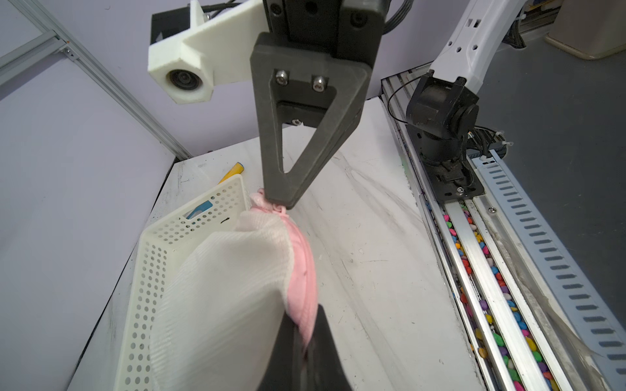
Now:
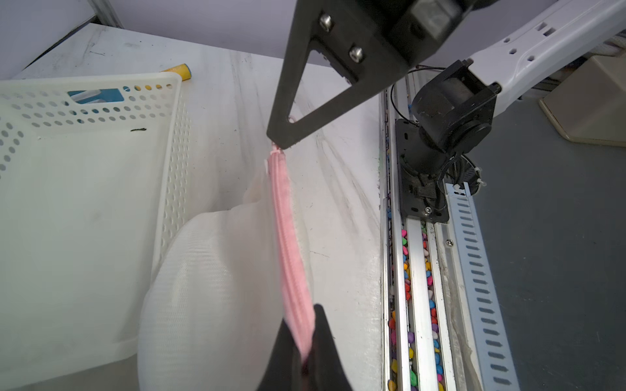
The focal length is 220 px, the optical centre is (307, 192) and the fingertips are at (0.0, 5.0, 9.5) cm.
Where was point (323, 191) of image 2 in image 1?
[365, 210]
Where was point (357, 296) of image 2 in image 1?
[422, 284]
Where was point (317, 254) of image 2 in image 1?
[376, 261]
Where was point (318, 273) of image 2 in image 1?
[382, 276]
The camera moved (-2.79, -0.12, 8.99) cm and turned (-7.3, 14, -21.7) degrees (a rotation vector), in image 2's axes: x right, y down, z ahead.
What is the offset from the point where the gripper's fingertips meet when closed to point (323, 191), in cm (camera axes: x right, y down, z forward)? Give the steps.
In image 1: (365, 210)
Lens distortion: small
Without the rotation = (365, 210) rotated by (7.3, -14, 21.7) degrees = (306, 192)
Shift in x = 306 - 323 = -17 px
Pixels from centre = 306 - 307 = -1 px
Depth = (focal length * move right - pixels from centre * move ahead) / shift = (220 * (-2.79) - (-1) * 8.99) / (-17) = (-613.8 - (-8.99)) / (-17) = -604.81 / (-17) = 35.6 cm
Right of the camera = (x - centre x) * depth / focal length = (323 - 307) * 35.6 / 220 = 2.6 cm
Down from the camera = (y - centre y) * depth / focal length = (191 - 192) * 35.6 / 220 = -0.2 cm
From the fingertips = (right, down, depth) - fingertips = (2.6, -0.2, 35.6) - (0.0, 5.0, 9.5) = (2.6, -5.2, 26.1) cm
Between the fingers? no
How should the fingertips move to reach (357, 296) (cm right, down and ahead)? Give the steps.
In image 1: (422, 284)
Lens distortion: small, but non-square pixels can throw off triangulation
Depth ≈ 27.7 cm
Right of the camera ≈ 6.3 cm
Down from the camera ≈ 12.3 cm
From the fingertips = (right, down, depth) - fingertips = (6.3, 12.3, 27.7) - (0.0, 5.0, 9.5) = (6.3, 7.3, 18.2) cm
Between the fingers? no
